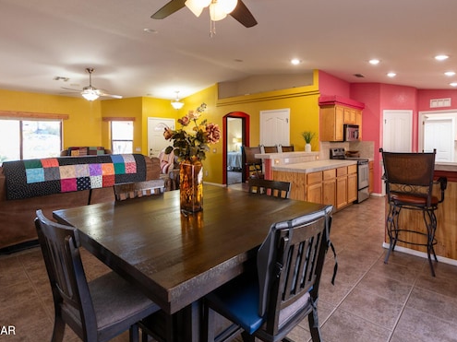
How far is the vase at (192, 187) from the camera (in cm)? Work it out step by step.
Endpoints: (191, 161), (191, 213)
Real span ≈ 35.0 cm
Span in pixels = 213 − 161 = 52 px
Focal length ≈ 260 px
Depth = focal length × real span ÷ span in pixels = 260 × 35.0 ÷ 52 = 175.0 cm
